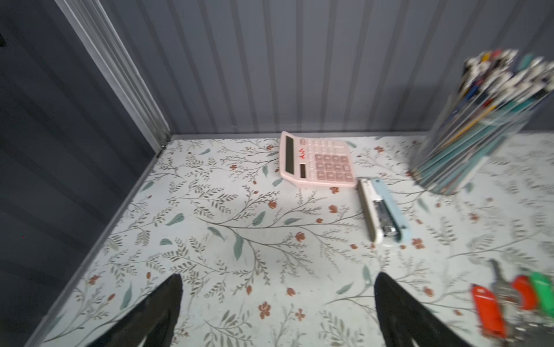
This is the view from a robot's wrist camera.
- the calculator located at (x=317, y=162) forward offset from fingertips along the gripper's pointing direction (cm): 28.1
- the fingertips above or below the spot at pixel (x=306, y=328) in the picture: above
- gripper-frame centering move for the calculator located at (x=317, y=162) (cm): 8.2 to the right, then 6.2 down
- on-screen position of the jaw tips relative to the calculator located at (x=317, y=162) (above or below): below
